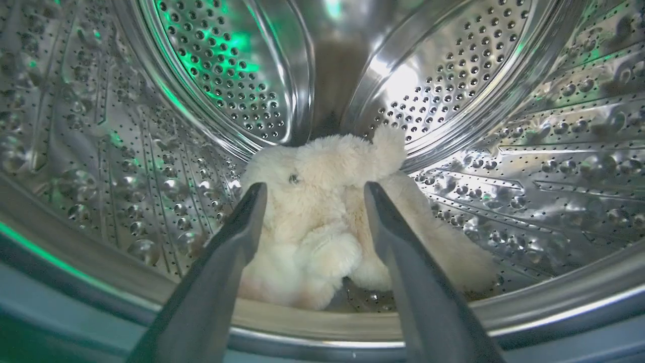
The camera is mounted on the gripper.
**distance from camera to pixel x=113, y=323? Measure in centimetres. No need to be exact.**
10 centimetres

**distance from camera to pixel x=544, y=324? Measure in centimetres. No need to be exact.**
12 centimetres

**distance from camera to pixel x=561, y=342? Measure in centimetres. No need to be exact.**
11 centimetres

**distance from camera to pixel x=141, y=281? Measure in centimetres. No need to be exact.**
11 centimetres

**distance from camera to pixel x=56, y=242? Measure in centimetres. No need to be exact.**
10 centimetres

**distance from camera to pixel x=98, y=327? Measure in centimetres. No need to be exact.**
10 centimetres

